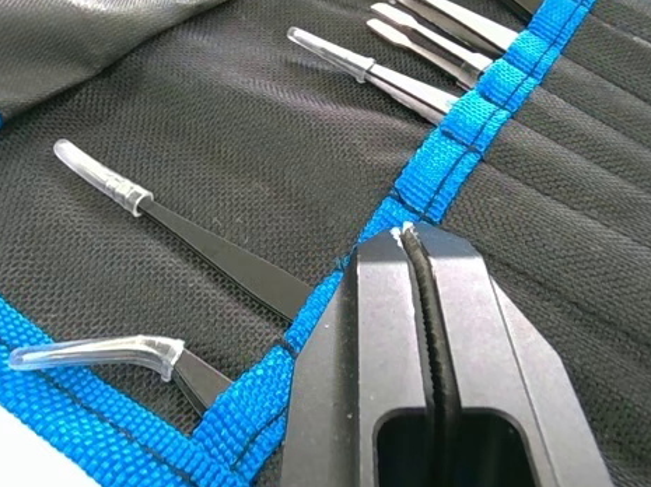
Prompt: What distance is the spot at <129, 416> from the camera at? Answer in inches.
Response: 4 in from the camera.

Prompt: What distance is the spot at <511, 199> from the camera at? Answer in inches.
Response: 5 in from the camera.

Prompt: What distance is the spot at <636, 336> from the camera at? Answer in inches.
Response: 4 in from the camera.

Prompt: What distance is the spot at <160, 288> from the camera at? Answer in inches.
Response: 4 in from the camera.

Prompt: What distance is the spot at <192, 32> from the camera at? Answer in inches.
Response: 6 in from the camera.

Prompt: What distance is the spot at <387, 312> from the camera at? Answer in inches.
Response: 3 in from the camera.

